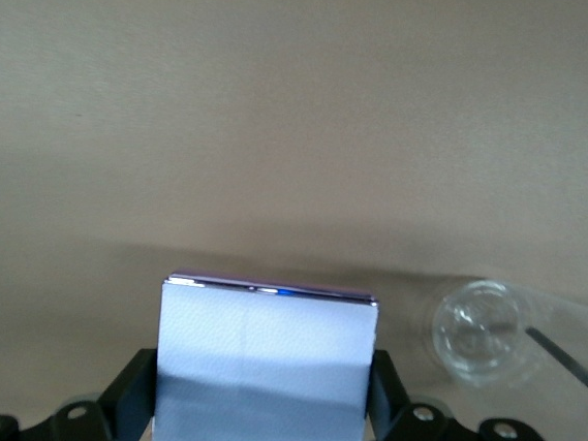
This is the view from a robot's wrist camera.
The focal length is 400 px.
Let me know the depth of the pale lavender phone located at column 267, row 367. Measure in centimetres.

The depth is 13.4 centimetres.

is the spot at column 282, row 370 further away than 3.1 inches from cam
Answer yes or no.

yes

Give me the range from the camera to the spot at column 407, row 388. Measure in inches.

9.3 inches, roughly.

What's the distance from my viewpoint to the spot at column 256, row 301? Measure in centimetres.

Somewhere near 13.3 centimetres.

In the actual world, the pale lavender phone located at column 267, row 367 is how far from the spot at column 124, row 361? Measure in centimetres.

roughly 11.9 centimetres

